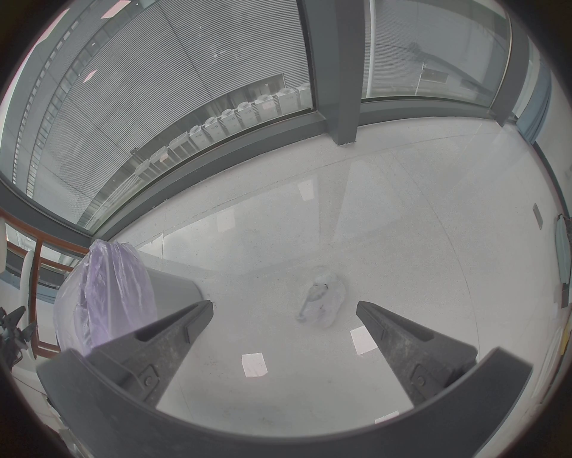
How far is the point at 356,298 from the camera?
277 mm

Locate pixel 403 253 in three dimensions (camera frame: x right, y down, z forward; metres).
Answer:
(0.256, 0.051, 0.285)

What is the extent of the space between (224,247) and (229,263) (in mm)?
47

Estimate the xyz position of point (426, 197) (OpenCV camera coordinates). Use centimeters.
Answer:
(36.8, -8.3, 31.3)

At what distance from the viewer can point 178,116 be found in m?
0.338

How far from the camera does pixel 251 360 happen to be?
0.269 metres

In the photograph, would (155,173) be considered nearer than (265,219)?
No

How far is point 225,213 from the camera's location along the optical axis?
420 millimetres

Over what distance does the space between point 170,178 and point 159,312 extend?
0.471 meters

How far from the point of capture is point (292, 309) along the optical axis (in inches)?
11.64

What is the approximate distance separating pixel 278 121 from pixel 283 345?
62.2 centimetres

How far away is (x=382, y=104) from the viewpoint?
1.322ft

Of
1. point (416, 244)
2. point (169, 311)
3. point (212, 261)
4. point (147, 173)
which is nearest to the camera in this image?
point (169, 311)

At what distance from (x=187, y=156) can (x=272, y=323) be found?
23.11 inches

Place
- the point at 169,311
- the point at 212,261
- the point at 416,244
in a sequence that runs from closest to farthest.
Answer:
1. the point at 169,311
2. the point at 416,244
3. the point at 212,261

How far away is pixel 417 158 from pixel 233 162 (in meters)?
0.589

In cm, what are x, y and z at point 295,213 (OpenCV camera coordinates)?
(2.4, -3.7, 37.3)

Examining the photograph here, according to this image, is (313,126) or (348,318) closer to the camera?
(348,318)

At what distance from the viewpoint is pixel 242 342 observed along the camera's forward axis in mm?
287

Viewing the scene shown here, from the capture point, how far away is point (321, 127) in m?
0.437

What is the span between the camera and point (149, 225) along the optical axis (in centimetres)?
49.0

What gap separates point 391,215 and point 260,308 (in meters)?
0.363

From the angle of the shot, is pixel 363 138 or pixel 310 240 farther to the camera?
pixel 363 138
